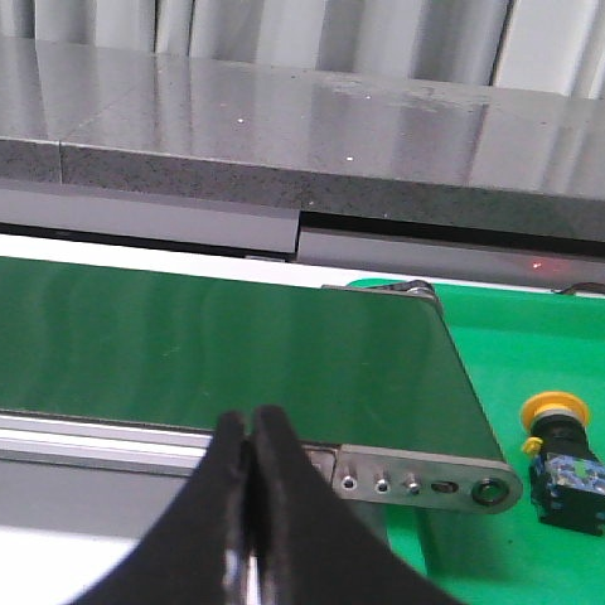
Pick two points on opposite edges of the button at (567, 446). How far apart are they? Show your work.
True size ≈ 8.2 cm
Edge pixels: (560, 392), (580, 532)
Size in pixels = √((580 − 560)² + (532 − 392)²) = 141 px
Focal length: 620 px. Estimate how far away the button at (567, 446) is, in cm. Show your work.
Depth = focal length × true size ÷ size in pixels = 620 × 8.2 ÷ 141 = 36.1 cm
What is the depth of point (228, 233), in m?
0.586
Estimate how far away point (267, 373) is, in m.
0.315
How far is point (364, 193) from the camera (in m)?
0.543
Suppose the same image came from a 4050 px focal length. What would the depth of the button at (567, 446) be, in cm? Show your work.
Depth = focal length × true size ÷ size in pixels = 4050 × 8.2 ÷ 141 = 235.5 cm
